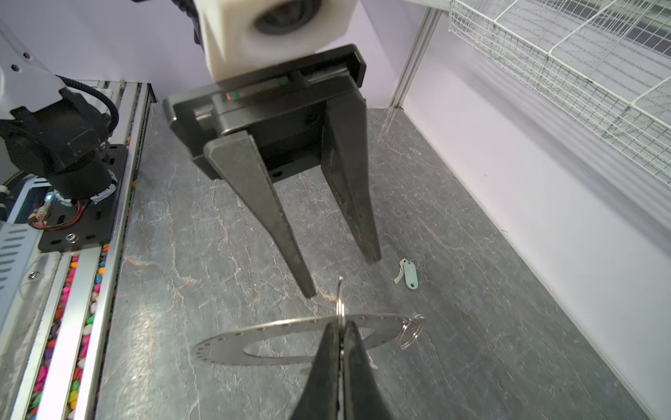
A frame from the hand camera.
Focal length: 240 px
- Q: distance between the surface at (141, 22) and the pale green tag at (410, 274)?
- 72.1cm
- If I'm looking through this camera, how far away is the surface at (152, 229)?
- 36.5cm
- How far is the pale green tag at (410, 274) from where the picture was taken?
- 41.7cm
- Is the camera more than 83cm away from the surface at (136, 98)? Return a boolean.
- False
